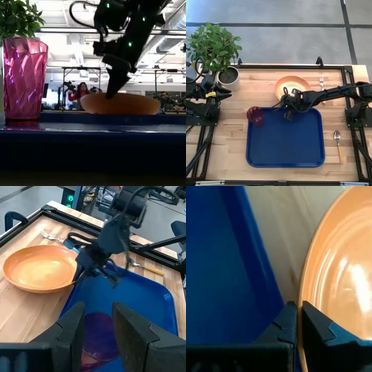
[INFO] gripper tip distance to the cup located at column 98, row 336 (millimeters): 189
